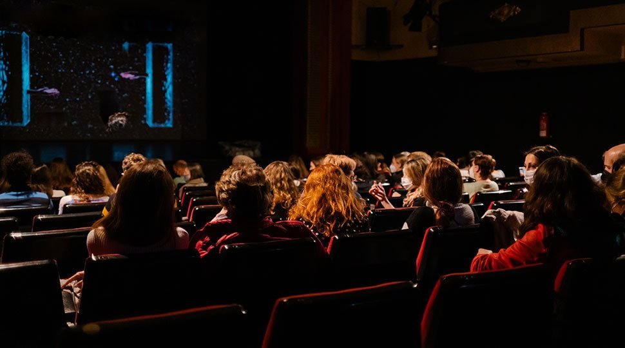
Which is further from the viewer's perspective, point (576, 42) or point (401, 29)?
point (401, 29)

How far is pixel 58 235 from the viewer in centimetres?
251

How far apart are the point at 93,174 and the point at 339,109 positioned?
7.78m

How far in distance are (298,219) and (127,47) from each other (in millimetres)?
9442

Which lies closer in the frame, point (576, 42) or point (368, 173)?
point (368, 173)

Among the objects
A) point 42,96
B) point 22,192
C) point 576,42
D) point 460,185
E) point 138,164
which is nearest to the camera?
point 138,164

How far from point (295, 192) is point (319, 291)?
146cm

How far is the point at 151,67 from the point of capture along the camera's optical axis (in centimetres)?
1170

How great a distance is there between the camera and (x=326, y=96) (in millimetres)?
11500

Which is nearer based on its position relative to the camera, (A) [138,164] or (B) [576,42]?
(A) [138,164]

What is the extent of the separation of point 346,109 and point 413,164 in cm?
757

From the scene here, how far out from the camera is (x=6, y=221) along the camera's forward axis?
2.94 metres

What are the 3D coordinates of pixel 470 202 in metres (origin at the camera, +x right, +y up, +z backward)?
(1.18, -0.21, -4.55)

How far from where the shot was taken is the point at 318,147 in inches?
453

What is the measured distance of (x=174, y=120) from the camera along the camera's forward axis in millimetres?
12031

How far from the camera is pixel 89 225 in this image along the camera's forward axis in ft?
10.6

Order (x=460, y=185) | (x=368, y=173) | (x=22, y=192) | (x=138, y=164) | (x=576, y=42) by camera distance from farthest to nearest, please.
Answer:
1. (x=576, y=42)
2. (x=368, y=173)
3. (x=22, y=192)
4. (x=460, y=185)
5. (x=138, y=164)

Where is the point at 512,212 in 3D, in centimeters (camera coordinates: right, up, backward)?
(87, -17, -267)

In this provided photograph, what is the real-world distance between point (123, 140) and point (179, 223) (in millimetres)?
9409

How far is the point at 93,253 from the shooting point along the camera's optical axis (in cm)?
225

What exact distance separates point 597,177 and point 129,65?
9237 mm

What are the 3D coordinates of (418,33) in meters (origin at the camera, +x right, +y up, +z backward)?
(2.28, 3.01, -13.13)

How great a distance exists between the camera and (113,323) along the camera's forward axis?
1221mm
